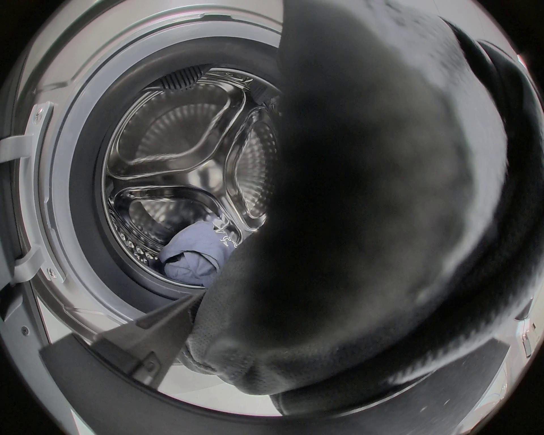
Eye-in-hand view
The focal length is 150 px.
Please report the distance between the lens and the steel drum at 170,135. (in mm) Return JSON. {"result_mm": 278}
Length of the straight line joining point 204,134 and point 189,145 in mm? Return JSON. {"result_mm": 49}
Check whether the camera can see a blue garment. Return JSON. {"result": true}
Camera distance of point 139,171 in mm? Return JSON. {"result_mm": 265}
